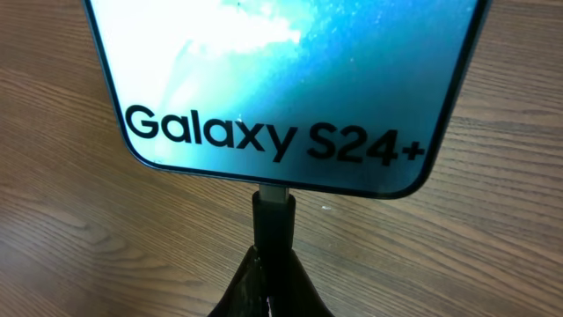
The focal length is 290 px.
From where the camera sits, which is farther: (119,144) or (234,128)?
(119,144)

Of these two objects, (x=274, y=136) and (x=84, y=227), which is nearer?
(x=274, y=136)

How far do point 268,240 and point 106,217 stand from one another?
14.60 inches

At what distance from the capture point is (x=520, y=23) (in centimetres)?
26.7

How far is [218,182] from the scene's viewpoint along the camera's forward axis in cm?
33.5

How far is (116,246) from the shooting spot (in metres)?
0.367

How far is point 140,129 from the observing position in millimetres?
67

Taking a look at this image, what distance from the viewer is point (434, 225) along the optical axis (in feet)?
0.897

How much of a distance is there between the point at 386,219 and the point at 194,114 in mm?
266

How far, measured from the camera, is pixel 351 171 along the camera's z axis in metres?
0.064

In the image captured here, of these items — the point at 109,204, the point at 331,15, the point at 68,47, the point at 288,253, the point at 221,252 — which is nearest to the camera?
the point at 331,15

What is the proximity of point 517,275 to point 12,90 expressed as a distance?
0.684 m

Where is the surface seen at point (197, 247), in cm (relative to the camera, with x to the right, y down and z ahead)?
(-9.6, 10.7, 33.7)

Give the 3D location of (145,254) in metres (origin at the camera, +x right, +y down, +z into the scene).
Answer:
(-0.167, 0.121, 0.355)

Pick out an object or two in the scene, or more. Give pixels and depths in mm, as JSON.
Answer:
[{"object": "charger", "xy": [274, 216], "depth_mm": 82}]

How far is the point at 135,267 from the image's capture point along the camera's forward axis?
35.8cm

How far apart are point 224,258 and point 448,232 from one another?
0.235 meters

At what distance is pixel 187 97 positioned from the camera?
0.200 ft
